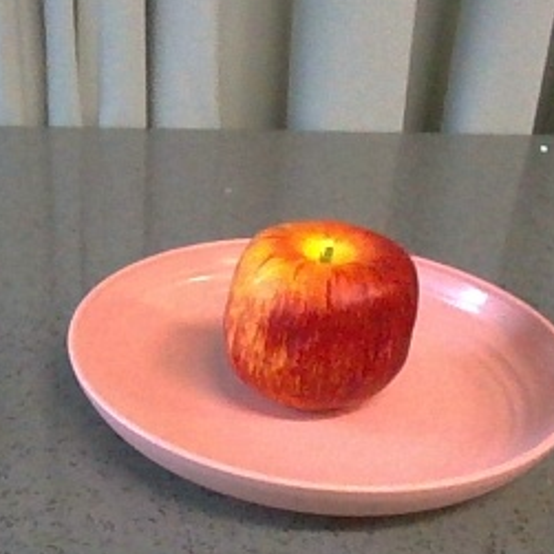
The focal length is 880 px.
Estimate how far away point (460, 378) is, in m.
0.357
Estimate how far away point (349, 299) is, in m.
0.300
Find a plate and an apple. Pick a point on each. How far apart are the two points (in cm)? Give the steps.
Plate: at (493, 420), depth: about 33.0 cm
Apple: at (321, 314), depth: about 29.9 cm
Gap in the image plane: about 8.0 cm
Depth gap = 33.0 - 29.9 = 3.1 cm
Total distance = sqrt(gap in the image plane^2 + depth gap^2) = sqrt(8.0^2 + 3.1^2) = 8.6 cm
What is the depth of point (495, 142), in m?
0.700
